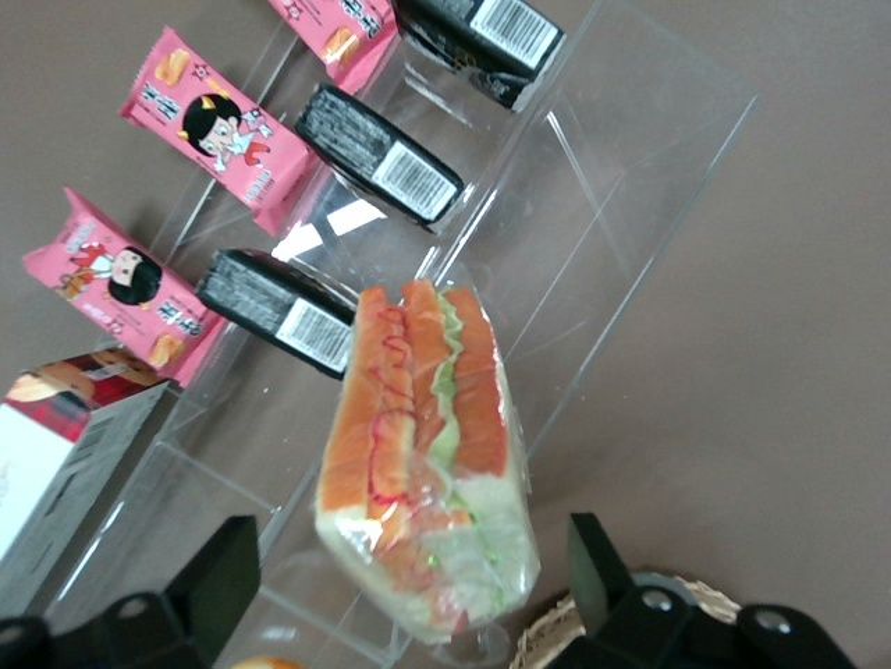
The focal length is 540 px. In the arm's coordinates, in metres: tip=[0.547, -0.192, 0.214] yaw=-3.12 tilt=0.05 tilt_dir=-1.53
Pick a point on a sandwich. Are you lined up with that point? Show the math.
Sandwich: at (425, 460)
Where the gripper would land: (417, 519)
Gap right in the picture ≈ 0.004 m
Gap up in the picture ≈ 0.025 m
Picture right, in the arm's axes = (cos(yaw), sin(yaw)) = (cos(-3.12), sin(-3.12)) = (-1.000, -0.022)
Picture up, in the arm's axes = (-sin(yaw), cos(yaw)) = (0.022, -1.000)
Move = gap right × picture right + gap up × picture up = 0.004 × (-1.000, -0.022) + 0.025 × (0.022, -1.000) = (-0.003, -0.025) m
Target = tip + move = (0.547, -0.192) + (-0.003, -0.025) = (0.544, -0.217) m
Distance to move = √((-0.003)² + (-0.025)²) = 0.025 m
Lined up (within 0.02 m)? 0.025 ≥ 0.02, so no
